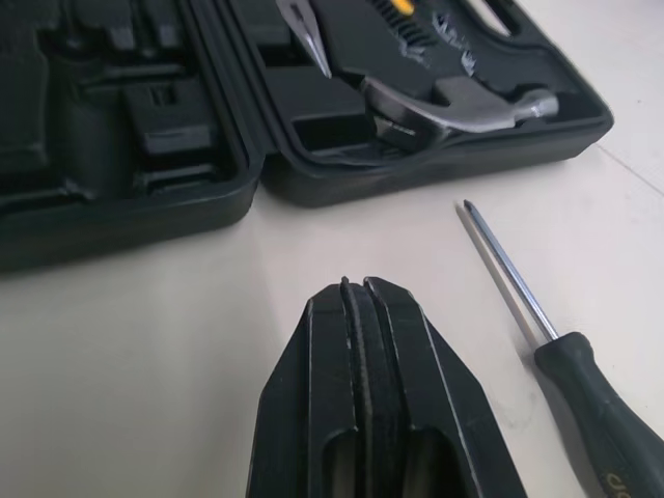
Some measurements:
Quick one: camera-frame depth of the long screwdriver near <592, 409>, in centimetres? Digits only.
14.3
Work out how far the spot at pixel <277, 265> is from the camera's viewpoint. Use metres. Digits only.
0.153
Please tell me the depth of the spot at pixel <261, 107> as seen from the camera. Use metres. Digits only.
0.162
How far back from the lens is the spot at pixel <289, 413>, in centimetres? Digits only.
6.0
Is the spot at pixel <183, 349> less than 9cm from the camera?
No
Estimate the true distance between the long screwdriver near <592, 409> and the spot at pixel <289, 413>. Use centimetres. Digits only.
13.3
